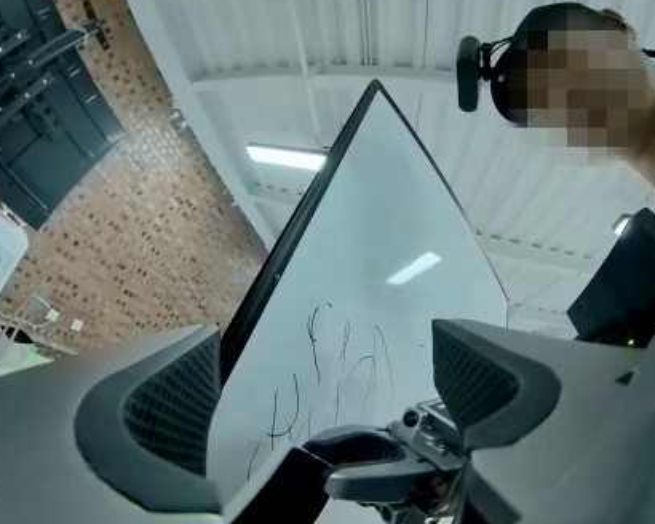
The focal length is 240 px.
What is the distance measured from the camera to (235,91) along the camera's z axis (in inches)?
70.66

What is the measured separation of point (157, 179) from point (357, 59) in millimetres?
1984

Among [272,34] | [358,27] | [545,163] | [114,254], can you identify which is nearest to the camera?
[358,27]

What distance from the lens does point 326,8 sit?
0.990 m

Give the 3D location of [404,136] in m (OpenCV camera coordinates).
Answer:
(0.171, -0.267, 0.458)

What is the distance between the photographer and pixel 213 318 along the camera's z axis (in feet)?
10.479

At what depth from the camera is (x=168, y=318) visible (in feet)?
8.118

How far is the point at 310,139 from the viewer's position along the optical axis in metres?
2.062

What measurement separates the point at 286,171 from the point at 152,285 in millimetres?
1923

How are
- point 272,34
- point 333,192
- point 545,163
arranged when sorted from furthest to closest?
point 545,163
point 272,34
point 333,192

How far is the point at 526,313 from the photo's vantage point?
377.0 cm

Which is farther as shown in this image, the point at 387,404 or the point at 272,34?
the point at 272,34

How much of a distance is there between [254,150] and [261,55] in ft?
2.776

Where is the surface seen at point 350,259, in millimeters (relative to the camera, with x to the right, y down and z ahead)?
(31, -3, 320)

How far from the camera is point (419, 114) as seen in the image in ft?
4.869

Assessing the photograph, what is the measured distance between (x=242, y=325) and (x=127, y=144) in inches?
86.22

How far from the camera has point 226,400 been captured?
207 millimetres

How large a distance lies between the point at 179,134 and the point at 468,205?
291.8cm

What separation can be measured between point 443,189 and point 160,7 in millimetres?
2562

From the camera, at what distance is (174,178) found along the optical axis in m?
2.013

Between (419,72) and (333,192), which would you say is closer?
(333,192)

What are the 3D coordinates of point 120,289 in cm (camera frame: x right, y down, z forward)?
(-185.5, 34.3, 184.1)

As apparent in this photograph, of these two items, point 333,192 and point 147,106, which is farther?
point 147,106
